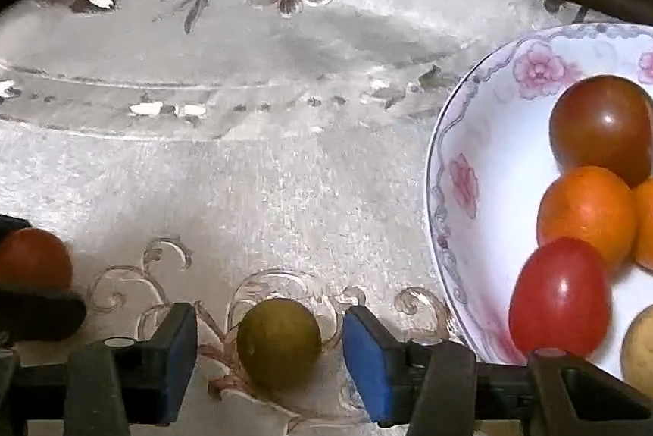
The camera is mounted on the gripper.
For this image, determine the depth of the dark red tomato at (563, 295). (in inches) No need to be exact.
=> About 5 inches.
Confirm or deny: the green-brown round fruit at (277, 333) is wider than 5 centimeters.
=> No.
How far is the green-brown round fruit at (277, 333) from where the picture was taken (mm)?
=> About 151 millimeters.
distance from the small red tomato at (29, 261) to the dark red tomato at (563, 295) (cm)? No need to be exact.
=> About 15 centimeters.
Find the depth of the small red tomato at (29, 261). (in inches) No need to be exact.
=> About 6 inches.
